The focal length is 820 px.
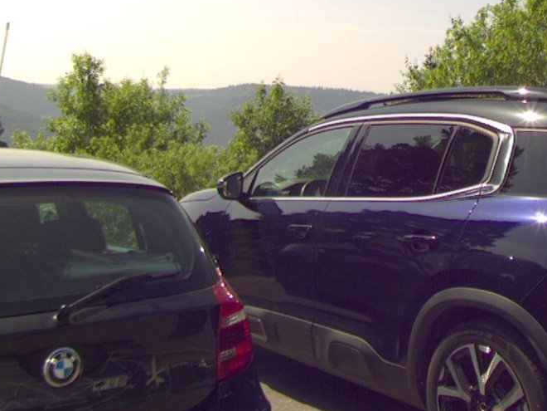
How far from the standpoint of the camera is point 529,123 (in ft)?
11.4

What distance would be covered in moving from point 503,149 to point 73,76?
612 inches

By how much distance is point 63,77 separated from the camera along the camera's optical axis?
19795 mm

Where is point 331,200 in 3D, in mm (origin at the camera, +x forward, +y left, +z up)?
(4367, -310, 31)

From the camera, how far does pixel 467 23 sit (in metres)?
21.3

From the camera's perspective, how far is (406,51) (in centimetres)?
2254

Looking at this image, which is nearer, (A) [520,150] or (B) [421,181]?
(A) [520,150]

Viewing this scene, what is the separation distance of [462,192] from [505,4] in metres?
17.9

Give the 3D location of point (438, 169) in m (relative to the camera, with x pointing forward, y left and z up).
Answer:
(4.39, -0.89, 0.19)

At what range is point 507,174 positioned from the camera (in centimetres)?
339

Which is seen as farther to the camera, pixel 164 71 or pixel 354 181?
pixel 164 71

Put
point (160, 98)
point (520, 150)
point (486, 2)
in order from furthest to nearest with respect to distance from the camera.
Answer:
point (486, 2) → point (160, 98) → point (520, 150)

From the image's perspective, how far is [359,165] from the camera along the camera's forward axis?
4310 millimetres

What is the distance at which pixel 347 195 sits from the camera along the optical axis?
4395 mm

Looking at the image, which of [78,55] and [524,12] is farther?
[524,12]

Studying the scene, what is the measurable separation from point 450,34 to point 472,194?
20723 mm

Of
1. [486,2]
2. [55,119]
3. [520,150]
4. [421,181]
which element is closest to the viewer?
[520,150]

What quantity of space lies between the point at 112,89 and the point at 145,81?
91 centimetres

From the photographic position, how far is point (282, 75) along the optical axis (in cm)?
3381

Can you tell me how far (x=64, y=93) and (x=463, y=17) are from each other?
33.2ft

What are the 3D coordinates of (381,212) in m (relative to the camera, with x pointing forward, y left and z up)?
(4.02, -0.53, -0.03)

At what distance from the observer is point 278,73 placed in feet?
109

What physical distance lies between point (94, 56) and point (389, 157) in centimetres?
1468
